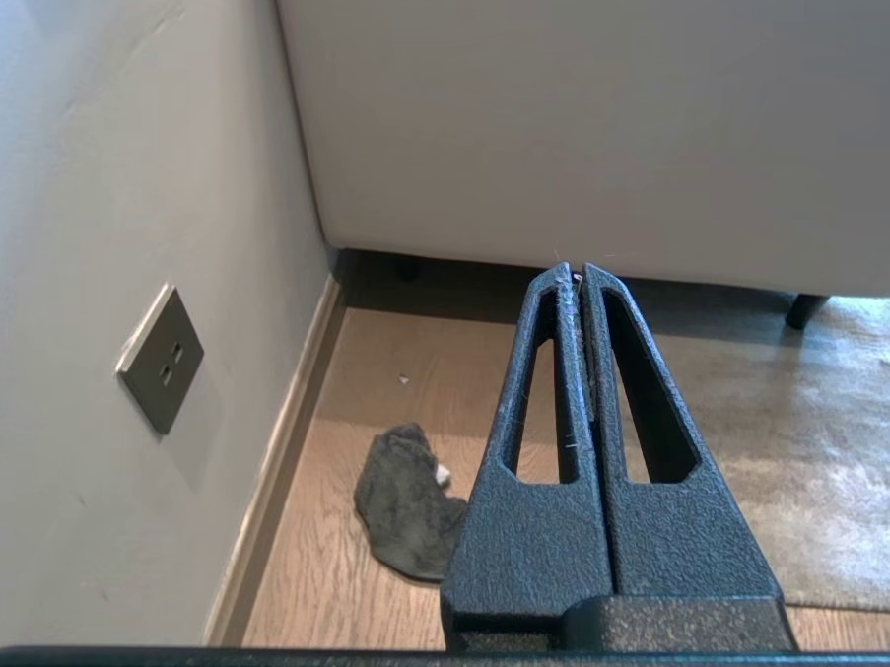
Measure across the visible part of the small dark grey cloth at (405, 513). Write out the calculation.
True span ≈ 14.8 cm
Endpoints: (387, 565), (430, 446)
Span in the image = √((430 - 387)² + (565 - 446)²) = 127 px
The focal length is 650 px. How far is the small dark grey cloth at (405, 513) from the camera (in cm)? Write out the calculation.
Depth = focal length · true span / span in the image = 650 · 14.8 / 127 = 75.7 cm
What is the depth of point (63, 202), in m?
0.364
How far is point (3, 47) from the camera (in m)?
0.310
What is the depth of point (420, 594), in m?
0.744
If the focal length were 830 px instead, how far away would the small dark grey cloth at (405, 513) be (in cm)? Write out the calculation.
Depth = focal length · true span / span in the image = 830 · 14.8 / 127 = 96.7 cm
